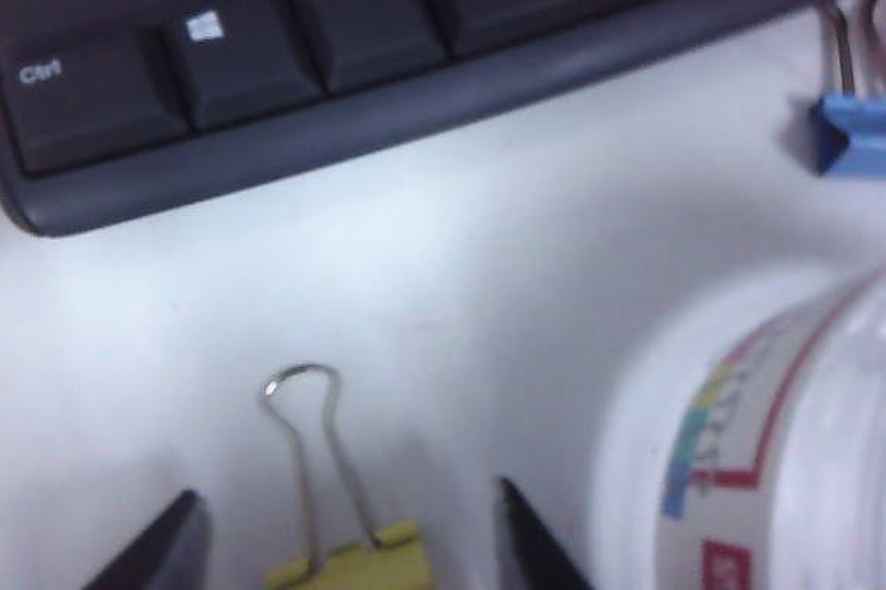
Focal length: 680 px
### From the camera's angle, does the blue clip at (847, 121) head right if it's pushed at the yellow clip at (394, 563)?
no

### Want the blue clip at (847, 121) closer to the image centre? Push it from which side, right or left?
right

